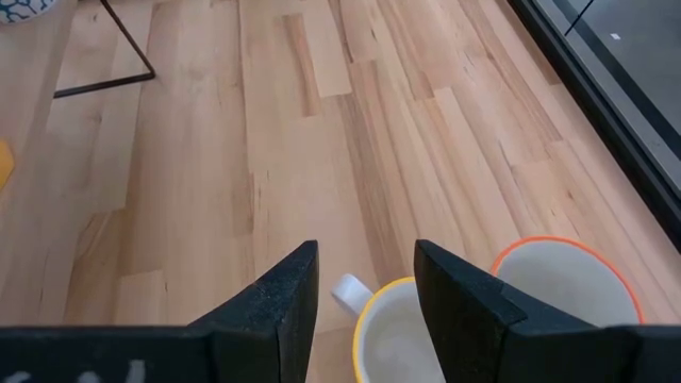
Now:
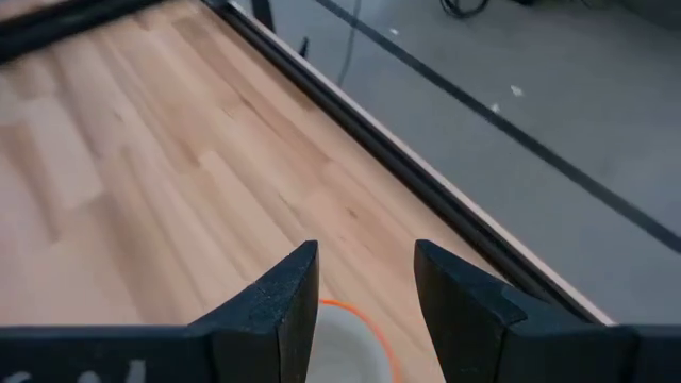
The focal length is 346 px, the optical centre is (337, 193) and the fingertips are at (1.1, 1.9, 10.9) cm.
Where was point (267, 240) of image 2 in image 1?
[481, 187]
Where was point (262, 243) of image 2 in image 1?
[475, 187]
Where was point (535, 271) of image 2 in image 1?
out of view
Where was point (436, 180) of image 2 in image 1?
[675, 186]
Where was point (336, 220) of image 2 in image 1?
[551, 193]
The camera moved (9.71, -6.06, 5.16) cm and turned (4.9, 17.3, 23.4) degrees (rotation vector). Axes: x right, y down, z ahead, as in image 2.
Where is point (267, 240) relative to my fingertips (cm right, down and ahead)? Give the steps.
In image 1: (481, 187)
Lens distortion: small
Corrected for the turn = (481, 187) rotated by (-4.9, -17.3, -23.4) degrees = (364, 183)
Parallax in x = 364 − 267 = 97 px
Pixels from centre = 364 − 337 = 27 px
Depth = (focal length × move right − pixels from centre × move ahead) / parallax = (346 × 9.71 − 27 × 5.16) / 97 = (3359.66 − 139.32) / 97 = 3220.34 / 97 = 33.2 cm
Right of the camera = (x − centre x) × depth / focal length = (267 − 337) × 33.2 / 346 = -6.7 cm
Down from the camera = (y − centre y) × depth / focal length = (240 − 193) × 33.2 / 346 = 4.5 cm
From the fingertips = (right, down, depth) − fingertips = (-6.7, 4.5, 33.2) − (1.1, 1.9, 10.9) = (-7.8, 2.6, 22.3) cm
If I closed now, would that point be between the fingertips? no
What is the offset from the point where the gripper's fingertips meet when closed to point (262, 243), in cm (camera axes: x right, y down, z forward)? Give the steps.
In image 1: (475, 187)
Lens distortion: small
Corrected for the turn = (475, 187) rotated by (-4.9, -17.3, -23.4) degrees = (359, 185)
Parallax in x = 359 − 262 = 97 px
Pixels from centre = 359 − 337 = 22 px
Depth = (focal length × move right − pixels from centre × move ahead) / parallax = (346 × 9.71 − 22 × 5.16) / 97 = (3359.66 − 113.52) / 97 = 3246.14 / 97 = 33.5 cm
Right of the camera = (x − centre x) × depth / focal length = (262 − 337) × 33.5 / 346 = -7.3 cm
Down from the camera = (y − centre y) × depth / focal length = (243 − 193) × 33.5 / 346 = 4.8 cm
From the fingertips = (right, down, depth) − fingertips = (-7.3, 4.8, 33.5) − (1.1, 1.9, 10.9) = (-8.4, 2.9, 22.6) cm
If I closed now, would that point be between the fingertips? no
